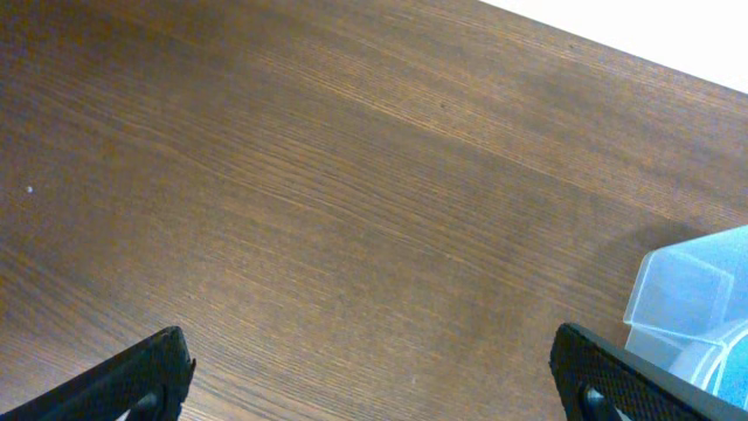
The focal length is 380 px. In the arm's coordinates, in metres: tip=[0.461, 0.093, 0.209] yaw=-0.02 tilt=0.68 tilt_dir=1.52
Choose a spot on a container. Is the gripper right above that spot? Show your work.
Container: at (686, 310)
Going straight down, the gripper lands at: (367, 313)
Offset right in the picture ≈ 0.259 m
Offset up in the picture ≈ 0.004 m
Picture right, in the arm's axes = (cos(yaw), sin(yaw)) = (cos(-0.02), sin(-0.02)) = (1.000, -0.020)
Picture up, in the arm's axes = (-sin(yaw), cos(yaw)) = (0.020, 1.000)
Move = offset right × picture right + offset up × picture up = 0.259 × (1.000, -0.020) + 0.004 × (0.020, 1.000) = (0.259, -0.001) m
Target = tip + move = (0.461, 0.093) + (0.259, -0.001) = (0.720, 0.092) m
Length of the move = √(0.259² + (-0.001)²) = 0.259 m
Lined up (within 0.02 m)? 0.259 ≥ 0.02, so no
